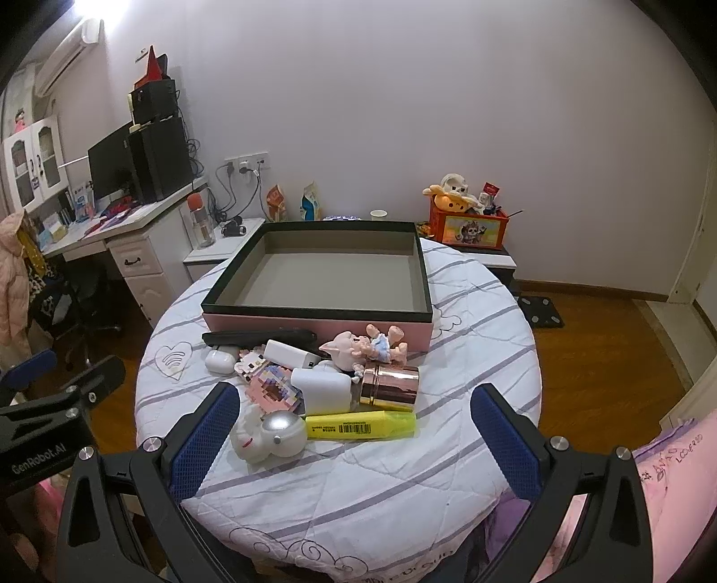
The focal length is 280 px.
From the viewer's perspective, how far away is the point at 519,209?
119.1cm

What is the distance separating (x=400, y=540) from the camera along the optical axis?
0.535ft

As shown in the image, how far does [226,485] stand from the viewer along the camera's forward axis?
0.199m

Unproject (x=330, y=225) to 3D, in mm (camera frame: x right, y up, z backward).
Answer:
(-39, 146, -477)

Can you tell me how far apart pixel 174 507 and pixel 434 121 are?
52.78 inches

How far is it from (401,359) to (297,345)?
4.61 inches

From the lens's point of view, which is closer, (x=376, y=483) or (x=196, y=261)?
(x=376, y=483)

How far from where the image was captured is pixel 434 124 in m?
0.990

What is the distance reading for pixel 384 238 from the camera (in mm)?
477

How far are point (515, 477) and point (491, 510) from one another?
187 mm

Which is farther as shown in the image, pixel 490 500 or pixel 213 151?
pixel 213 151

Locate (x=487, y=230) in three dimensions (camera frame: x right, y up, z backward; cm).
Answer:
(57.7, 33.1, -105.7)

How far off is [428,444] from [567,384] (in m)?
1.231

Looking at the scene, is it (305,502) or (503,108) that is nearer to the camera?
(305,502)

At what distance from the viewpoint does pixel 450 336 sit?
331mm

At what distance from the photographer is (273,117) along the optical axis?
39.79 inches

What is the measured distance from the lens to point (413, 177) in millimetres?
1174

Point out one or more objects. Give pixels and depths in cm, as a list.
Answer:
- silver ball (269, 434): 21.0 cm
- rose-gold cylinder (390, 388): 24.4 cm
- red toy box (468, 227): 105.9 cm
- round table (403, 471): 21.1 cm
- black flat case (258, 337): 30.2 cm
- yellow highlighter (361, 425): 23.7 cm
